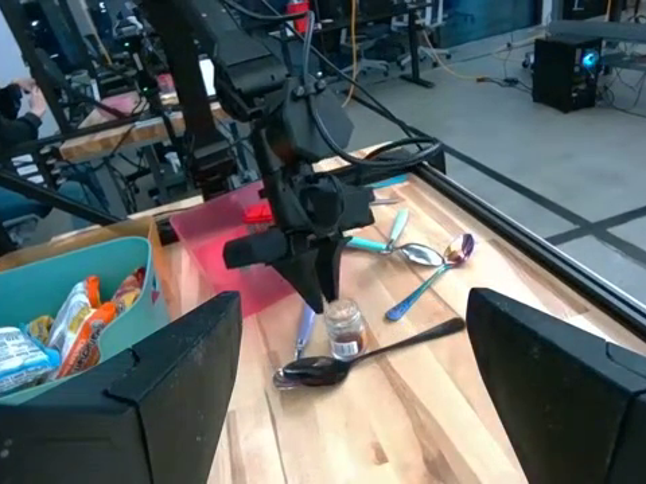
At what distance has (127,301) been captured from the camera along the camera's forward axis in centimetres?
47.5

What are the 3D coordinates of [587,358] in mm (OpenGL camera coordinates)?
(44, -19, -73)

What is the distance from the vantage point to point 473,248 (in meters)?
0.579

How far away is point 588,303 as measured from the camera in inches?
18.52

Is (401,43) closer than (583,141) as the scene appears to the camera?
No

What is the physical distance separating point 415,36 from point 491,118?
1.756 m

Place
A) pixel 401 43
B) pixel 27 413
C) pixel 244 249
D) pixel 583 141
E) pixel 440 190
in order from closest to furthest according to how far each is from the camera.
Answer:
pixel 27 413 < pixel 244 249 < pixel 440 190 < pixel 583 141 < pixel 401 43

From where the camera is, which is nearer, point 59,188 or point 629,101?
point 59,188

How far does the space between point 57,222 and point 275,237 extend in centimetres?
185.4

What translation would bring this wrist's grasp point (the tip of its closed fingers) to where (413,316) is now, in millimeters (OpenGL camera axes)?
(94, -68, -397)

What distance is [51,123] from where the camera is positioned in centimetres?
175.9

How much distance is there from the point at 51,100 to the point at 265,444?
1792 millimetres

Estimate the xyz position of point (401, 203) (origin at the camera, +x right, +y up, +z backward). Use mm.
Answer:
(133, 65, -742)

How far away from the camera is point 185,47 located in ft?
1.993

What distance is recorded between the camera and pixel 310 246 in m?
0.446

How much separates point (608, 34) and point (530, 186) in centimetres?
154.6

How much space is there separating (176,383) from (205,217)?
69.2cm

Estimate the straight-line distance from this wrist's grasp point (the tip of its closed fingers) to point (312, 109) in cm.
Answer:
30.2

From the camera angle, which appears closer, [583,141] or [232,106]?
[232,106]

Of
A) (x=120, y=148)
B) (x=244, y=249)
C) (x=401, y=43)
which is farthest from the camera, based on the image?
(x=401, y=43)

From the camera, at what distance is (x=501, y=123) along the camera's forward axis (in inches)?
130.03

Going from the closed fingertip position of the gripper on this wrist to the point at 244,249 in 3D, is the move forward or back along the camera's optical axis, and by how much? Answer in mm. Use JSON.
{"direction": "forward", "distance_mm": 293}

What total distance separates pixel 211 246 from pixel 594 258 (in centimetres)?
172.2

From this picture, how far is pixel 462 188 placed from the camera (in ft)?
2.378

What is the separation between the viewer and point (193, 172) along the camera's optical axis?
711mm

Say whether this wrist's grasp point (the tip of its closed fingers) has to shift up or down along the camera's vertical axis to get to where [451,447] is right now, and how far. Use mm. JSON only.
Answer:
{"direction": "down", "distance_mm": 153}

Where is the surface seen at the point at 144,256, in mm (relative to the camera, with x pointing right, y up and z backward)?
(-223, -18, -548)
